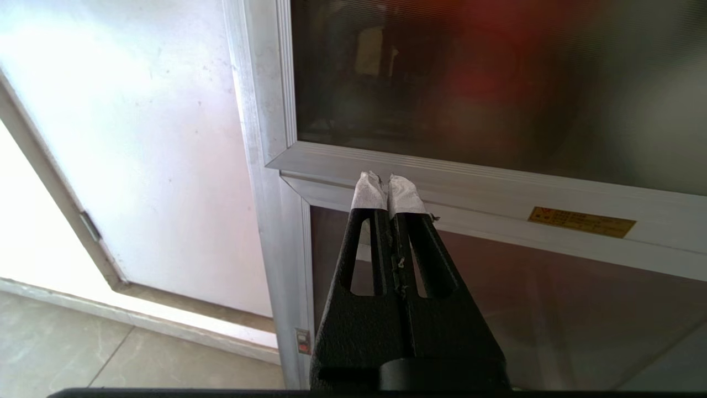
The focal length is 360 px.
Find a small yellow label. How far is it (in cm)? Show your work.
Pixel: (597, 224)
Edges: (530, 215), (629, 229)
Span in pixels = √((629 - 530)² + (229 - 215)²) = 100 px
True span ≈ 8.5 cm
Distance from the camera = focal length · true span / span in pixels = 360 · 8.5 / 100 = 30.6 cm
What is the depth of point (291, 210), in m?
0.40
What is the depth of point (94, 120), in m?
0.69
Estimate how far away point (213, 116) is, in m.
0.62
